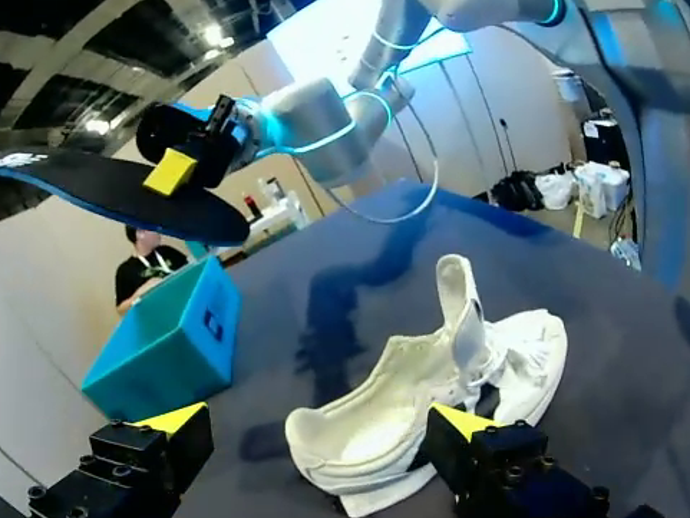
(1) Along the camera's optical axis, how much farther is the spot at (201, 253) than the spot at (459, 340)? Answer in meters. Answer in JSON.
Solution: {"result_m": 1.63}
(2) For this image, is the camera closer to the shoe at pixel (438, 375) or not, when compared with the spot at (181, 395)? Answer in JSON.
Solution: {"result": true}
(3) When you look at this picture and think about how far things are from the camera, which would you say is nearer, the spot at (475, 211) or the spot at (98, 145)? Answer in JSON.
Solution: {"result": "spot at (475, 211)"}
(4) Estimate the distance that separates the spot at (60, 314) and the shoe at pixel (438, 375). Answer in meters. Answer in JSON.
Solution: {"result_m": 2.39}
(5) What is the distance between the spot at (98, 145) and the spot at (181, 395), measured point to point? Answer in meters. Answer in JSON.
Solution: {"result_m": 6.14}
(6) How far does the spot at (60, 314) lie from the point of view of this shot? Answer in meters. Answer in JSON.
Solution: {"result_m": 1.41}
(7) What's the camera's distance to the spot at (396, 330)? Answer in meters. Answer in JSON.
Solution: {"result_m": 0.42}
